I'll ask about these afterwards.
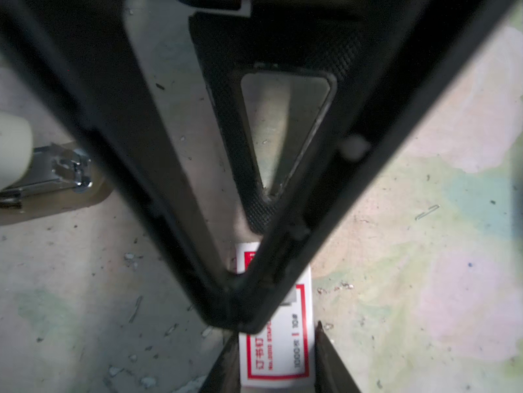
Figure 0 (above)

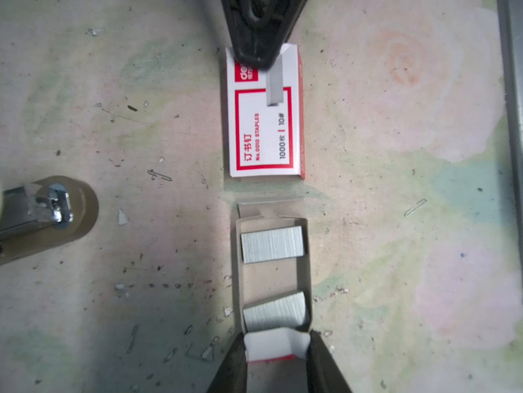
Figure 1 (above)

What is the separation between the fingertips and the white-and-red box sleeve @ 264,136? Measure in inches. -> 3.2 in from the fingertips.
